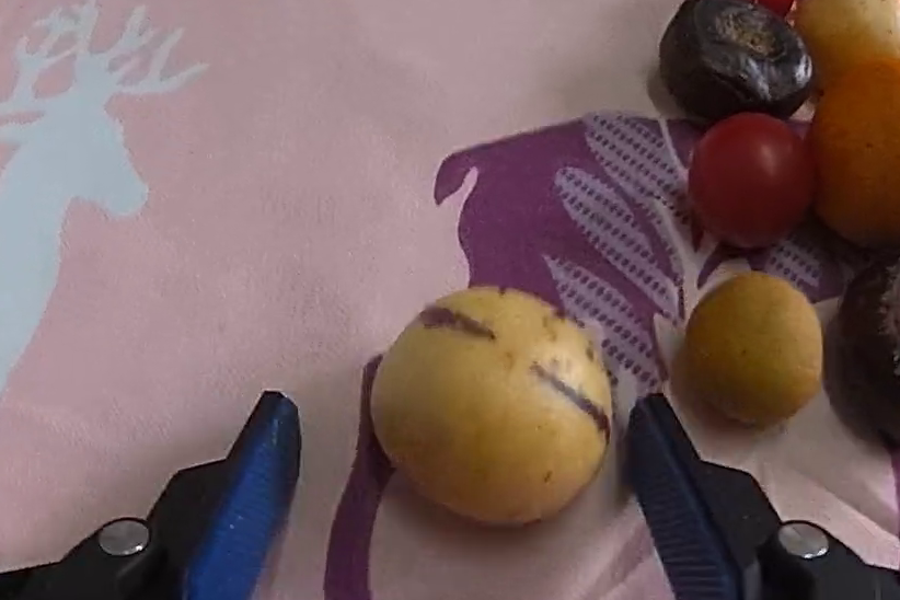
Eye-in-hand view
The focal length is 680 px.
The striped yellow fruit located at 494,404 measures 4 centimetres across.
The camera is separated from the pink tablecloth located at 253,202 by 15 centimetres.
